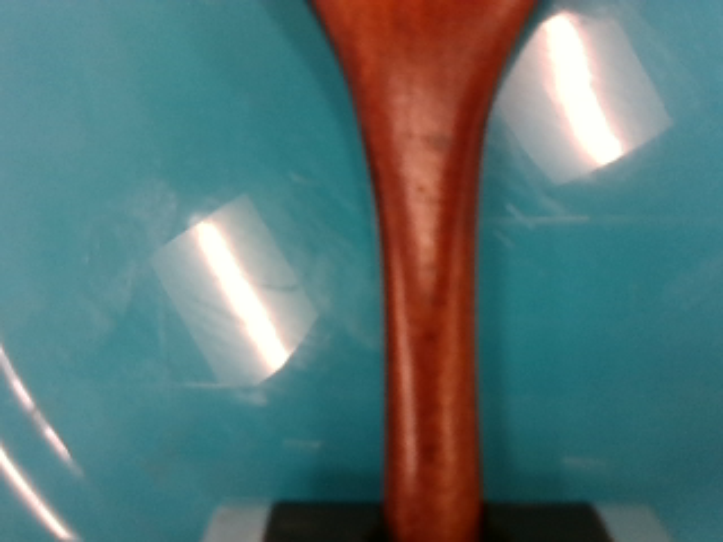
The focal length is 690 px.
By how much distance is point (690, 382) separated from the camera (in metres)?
0.068

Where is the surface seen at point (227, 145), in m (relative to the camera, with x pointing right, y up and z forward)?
(-0.016, 0.013, 0.074)

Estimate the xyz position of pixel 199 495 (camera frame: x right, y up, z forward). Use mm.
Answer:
(-18, -23, 72)

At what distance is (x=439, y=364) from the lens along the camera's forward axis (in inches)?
2.56

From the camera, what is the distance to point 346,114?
7.4cm

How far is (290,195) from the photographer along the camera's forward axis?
0.240 ft

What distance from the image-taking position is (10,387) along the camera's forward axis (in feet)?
0.245

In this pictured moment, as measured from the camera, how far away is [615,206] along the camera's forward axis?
70 mm

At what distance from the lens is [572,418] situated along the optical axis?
69 millimetres

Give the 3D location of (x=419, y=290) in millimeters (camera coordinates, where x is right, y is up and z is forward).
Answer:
(4, -2, 66)

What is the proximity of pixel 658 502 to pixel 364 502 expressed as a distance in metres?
0.029

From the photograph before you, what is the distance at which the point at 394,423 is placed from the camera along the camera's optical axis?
0.067 meters

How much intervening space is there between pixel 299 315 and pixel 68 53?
4.0 cm

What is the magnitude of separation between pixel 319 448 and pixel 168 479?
0.016m

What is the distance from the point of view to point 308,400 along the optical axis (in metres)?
0.072

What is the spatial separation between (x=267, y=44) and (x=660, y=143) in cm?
4.2

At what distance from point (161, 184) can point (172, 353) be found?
0.060ft
